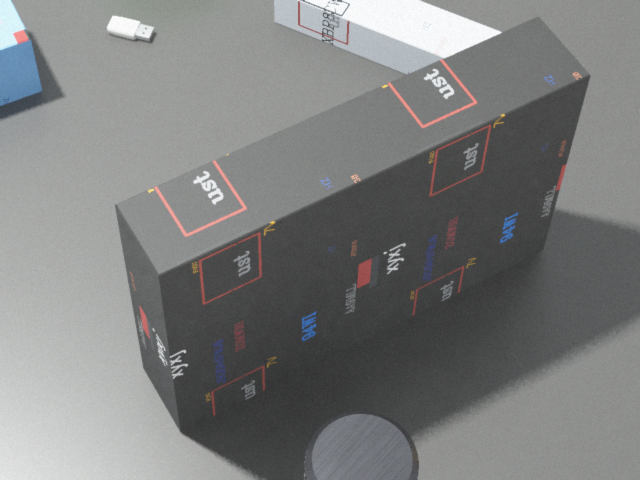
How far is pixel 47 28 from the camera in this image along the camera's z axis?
3.831 feet

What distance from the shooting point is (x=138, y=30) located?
3.805ft

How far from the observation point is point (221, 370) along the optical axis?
0.933 meters

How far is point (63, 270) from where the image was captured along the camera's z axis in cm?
104.1

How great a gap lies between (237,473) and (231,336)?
10.7cm

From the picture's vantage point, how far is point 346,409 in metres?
0.984

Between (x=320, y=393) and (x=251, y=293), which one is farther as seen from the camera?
(x=320, y=393)

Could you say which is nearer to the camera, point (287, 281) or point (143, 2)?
point (287, 281)

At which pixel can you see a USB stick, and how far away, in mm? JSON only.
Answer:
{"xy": [129, 29], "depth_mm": 1157}

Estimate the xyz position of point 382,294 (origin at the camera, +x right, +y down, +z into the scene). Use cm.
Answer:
(4.2, 3.7, 97.3)

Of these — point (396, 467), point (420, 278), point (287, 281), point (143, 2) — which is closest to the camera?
point (396, 467)

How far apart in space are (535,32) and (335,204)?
0.179 meters

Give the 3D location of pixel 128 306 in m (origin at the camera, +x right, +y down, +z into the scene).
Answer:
(-0.136, 0.047, 1.025)

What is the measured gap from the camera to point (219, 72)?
1.146 m

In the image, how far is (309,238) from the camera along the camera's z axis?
863 millimetres

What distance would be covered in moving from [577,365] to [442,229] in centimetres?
14.9

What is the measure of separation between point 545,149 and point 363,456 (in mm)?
244

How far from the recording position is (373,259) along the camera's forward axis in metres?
0.927
